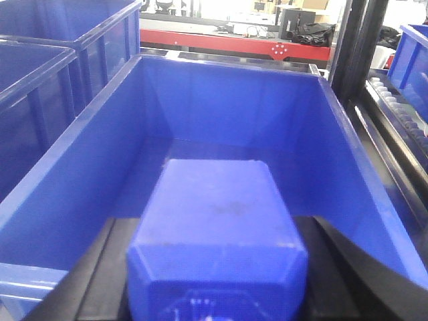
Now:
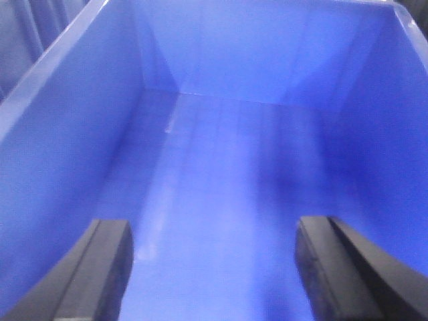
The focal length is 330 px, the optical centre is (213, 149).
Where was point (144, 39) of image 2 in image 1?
[150, 99]
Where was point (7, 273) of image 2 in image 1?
[65, 228]
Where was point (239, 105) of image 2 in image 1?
[219, 147]
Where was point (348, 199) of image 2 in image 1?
[297, 207]
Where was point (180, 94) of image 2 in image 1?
[175, 139]
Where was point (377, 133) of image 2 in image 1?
[312, 158]
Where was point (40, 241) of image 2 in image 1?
[82, 216]
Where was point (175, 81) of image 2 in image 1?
[171, 130]
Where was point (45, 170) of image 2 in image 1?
[90, 169]
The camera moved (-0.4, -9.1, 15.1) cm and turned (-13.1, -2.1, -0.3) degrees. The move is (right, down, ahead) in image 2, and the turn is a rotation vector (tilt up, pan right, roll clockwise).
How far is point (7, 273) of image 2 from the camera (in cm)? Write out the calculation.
Match in image 1: (65, 228)
Lens distortion: small
Without the rotation = (65, 228) rotated by (13.1, 2.1, 0.3) degrees = (83, 150)
Disparity in y = 150 - 273 = -123 px
Pixels from centre = 150 - 149 = 1 px
Depth = (focal length × move down - pixels from centre × move ahead) / disparity = (330 × (-9.1) - 1 × 15.1) / (-123) = (-3003 - 15.1) / (-123) = -3018.1 / (-123) = 24.5 cm
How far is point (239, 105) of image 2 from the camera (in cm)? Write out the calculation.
Match in image 1: (219, 147)
Lens distortion: small
Without the rotation = (219, 147) rotated by (13.1, 2.1, 0.3) degrees = (232, 70)
Disparity in y = 70 - 105 = -35 px
Pixels from centre = 70 - 149 = -79 px
Depth = (focal length × move down - pixels from centre × move ahead) / disparity = (330 × (-9.1) - (-79) × 15.1) / (-35) = (-3003 - (-1192.9)) / (-35) = -1810.1 / (-35) = 51.7 cm
